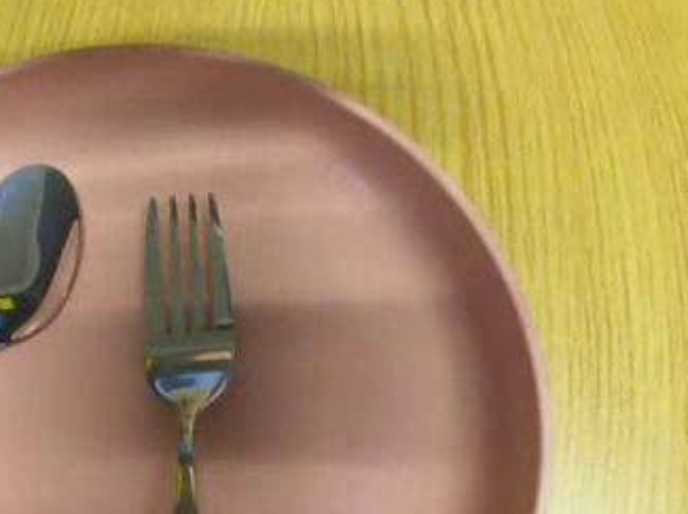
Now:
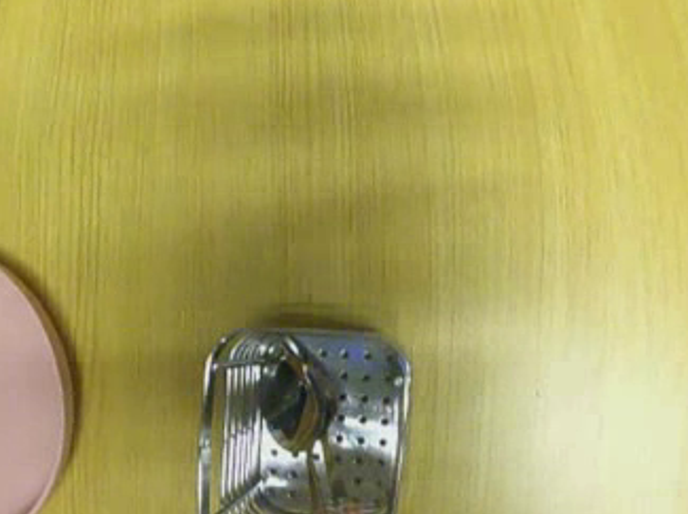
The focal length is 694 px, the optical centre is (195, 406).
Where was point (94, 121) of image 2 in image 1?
out of view
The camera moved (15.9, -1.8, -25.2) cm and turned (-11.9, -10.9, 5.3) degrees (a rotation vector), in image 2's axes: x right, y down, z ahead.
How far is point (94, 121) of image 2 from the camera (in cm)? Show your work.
Match in image 1: out of view, so can't triangulate
Depth ≈ 37.3 cm
